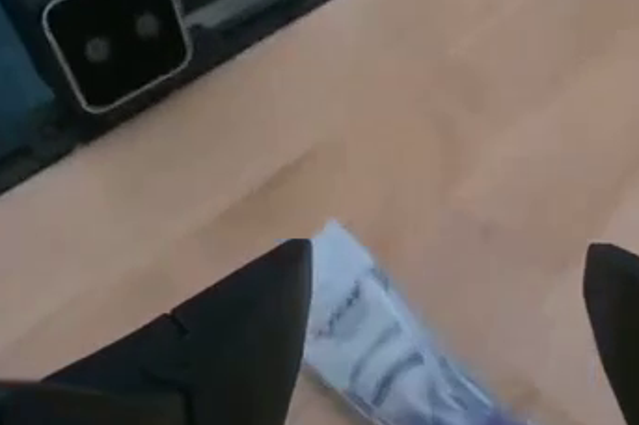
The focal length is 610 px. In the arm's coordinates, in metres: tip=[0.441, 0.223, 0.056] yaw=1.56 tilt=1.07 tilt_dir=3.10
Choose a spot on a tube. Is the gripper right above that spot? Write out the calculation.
Tube: at (390, 362)
Where the gripper would land: (436, 367)
Offset right in the image ≈ -0.011 m
Offset up in the image ≈ 0.002 m
Image right, in the arm's axes = (cos(yaw), sin(yaw)) = (cos(1.56), sin(1.56)) = (0.011, 1.000)
Image up, in the arm's axes = (-sin(yaw), cos(yaw)) = (-1.000, 0.011)
Move = offset right × image right + offset up × image up = -0.011 × (0.011, 1.000) + 0.002 × (-1.000, 0.011) = (-0.002, -0.011) m
New position = tip + move = (0.441, 0.223) + (-0.002, -0.011) = (0.439, 0.212) m
Length of the move = √((-0.002)² + (-0.011)²) = 0.011 m
Lined up (within 0.02 m)? 0.011 < 0.02, so yes
